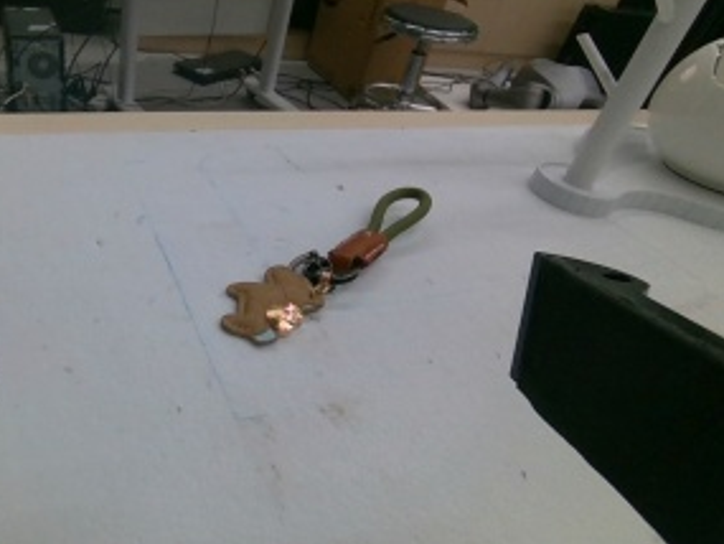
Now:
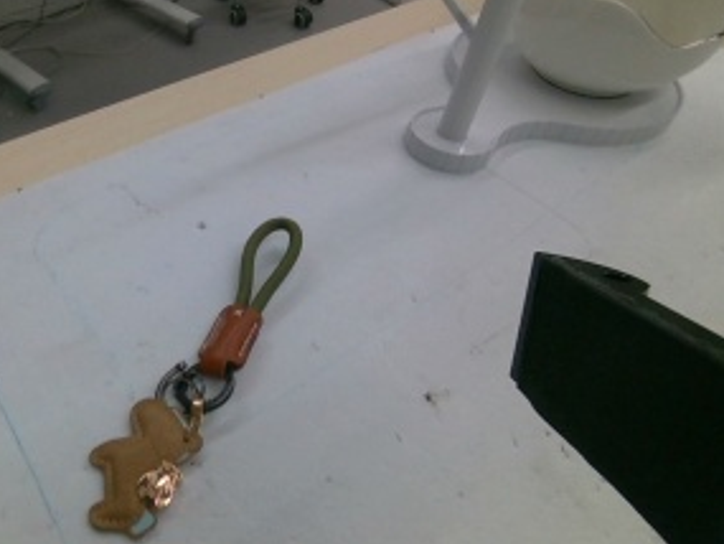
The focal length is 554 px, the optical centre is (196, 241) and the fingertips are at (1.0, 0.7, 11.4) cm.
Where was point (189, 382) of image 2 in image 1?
[318, 267]
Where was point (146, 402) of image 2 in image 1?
[279, 268]
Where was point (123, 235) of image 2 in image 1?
[273, 175]
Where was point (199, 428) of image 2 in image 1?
[323, 292]
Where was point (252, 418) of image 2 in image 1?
[368, 306]
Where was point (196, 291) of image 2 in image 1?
[330, 222]
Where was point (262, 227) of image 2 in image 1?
[397, 191]
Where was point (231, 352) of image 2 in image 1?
[359, 254]
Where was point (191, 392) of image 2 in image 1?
[320, 271]
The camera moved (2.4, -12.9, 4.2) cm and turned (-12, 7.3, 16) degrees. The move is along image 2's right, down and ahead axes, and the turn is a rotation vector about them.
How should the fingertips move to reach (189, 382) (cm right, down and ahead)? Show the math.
In image 1: (318, 267)
Lens distortion: small
Corrected for the turn = (318, 267) rotated by (12, -7.3, -16) degrees = (234, 127)
Disparity in y = 127 - 382 = -255 px
Pixels from centre = 127 - 241 = -114 px
Depth = (focal length * move down - pixels from centre * move ahead) / disparity = (554 * (-12.9) - (-114) * 4.2) / (-255) = (-7146.6 - (-478.8)) / (-255) = -6667.8 / (-255) = 26.1 cm
Right of the camera = (x - centre x) * depth / focal length = (189 - 196) * 26.1 / 554 = -0.3 cm
Down from the camera = (y - centre y) * depth / focal length = (382 - 241) * 26.1 / 554 = 6.6 cm
From the fingertips = (right, down, depth) - fingertips = (-0.3, 6.6, 26.1) - (1.0, 0.7, 11.4) = (-1.3, 5.9, 14.7) cm
If I closed now, would that point be between the fingertips? no
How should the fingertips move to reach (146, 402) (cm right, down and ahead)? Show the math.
In image 1: (279, 268)
Lens distortion: small
Corrected for the turn = (279, 268) rotated by (12, -7.3, -16) degrees = (197, 139)
Disparity in y = 139 - 402 = -263 px
Pixels from centre = 139 - 241 = -102 px
Depth = (focal length * move down - pixels from centre * move ahead) / disparity = (554 * (-12.9) - (-102) * 4.2) / (-263) = (-7146.6 - (-428.4)) / (-263) = -6718.2 / (-263) = 25.5 cm
Right of the camera = (x - centre x) * depth / focal length = (146 - 196) * 25.5 / 554 = -2.3 cm
Down from the camera = (y - centre y) * depth / focal length = (402 - 241) * 25.5 / 554 = 7.4 cm
From the fingertips = (right, down, depth) - fingertips = (-2.3, 7.4, 25.5) - (1.0, 0.7, 11.4) = (-3.3, 6.7, 14.1) cm
If I closed now, would that point be between the fingertips? no
